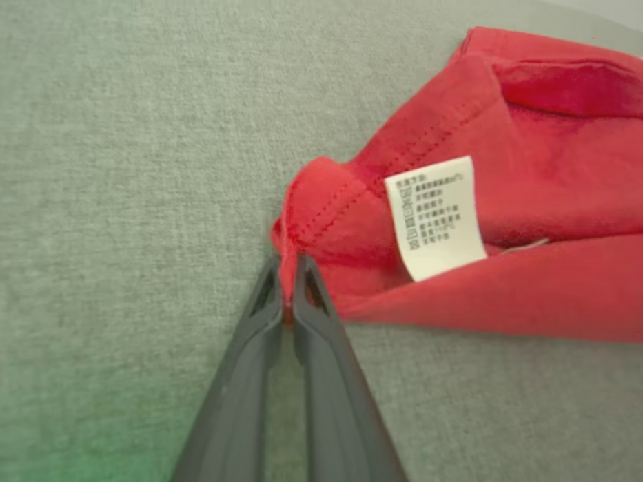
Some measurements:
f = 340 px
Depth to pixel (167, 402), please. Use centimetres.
7.5 cm.
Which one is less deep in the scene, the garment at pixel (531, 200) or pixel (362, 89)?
The garment at pixel (531, 200).
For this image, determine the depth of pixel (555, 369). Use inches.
4.6 in.
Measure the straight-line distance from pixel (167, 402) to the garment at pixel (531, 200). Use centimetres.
12.8 cm.
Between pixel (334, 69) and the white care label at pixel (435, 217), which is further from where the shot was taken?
Pixel (334, 69).
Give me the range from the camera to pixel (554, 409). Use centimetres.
11.2 cm.
